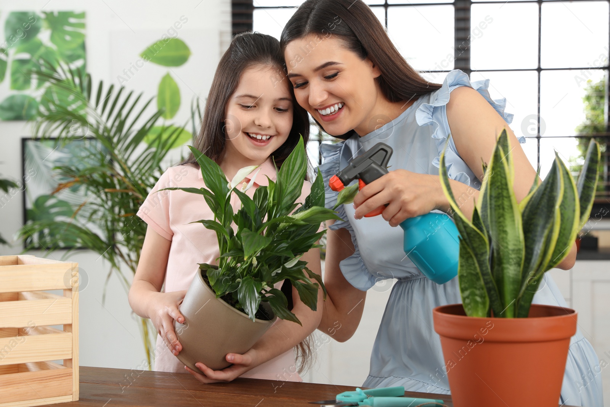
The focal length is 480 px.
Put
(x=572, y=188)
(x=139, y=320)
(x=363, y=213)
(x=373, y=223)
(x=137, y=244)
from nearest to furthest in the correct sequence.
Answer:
1. (x=572, y=188)
2. (x=363, y=213)
3. (x=373, y=223)
4. (x=137, y=244)
5. (x=139, y=320)

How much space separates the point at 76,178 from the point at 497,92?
79.5 inches

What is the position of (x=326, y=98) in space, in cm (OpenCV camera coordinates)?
(4, -19, 89)

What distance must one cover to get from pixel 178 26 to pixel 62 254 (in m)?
1.34

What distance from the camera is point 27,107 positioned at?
8.36 feet

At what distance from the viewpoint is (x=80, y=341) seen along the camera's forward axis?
2.52 m

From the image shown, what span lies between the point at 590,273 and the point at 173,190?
1891 millimetres

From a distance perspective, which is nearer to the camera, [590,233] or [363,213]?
[363,213]

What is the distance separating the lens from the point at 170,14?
246 centimetres

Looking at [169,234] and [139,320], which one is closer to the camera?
[169,234]

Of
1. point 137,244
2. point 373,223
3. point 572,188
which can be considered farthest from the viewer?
point 137,244

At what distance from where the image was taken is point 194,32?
97.1 inches

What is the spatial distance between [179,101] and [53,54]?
2.31ft

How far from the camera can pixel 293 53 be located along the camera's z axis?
92cm

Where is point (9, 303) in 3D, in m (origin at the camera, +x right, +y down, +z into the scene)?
(-0.37, 0.12, 0.60)

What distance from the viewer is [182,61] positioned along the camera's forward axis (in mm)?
2477

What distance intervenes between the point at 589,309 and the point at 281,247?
2.00 metres

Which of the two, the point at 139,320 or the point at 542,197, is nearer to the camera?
the point at 542,197

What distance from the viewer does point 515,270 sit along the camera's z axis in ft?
1.49

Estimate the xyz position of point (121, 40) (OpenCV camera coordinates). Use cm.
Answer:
(-94, -84, 248)

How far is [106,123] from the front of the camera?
192 centimetres

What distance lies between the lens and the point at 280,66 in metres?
1.01

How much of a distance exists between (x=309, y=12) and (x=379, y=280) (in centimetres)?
56
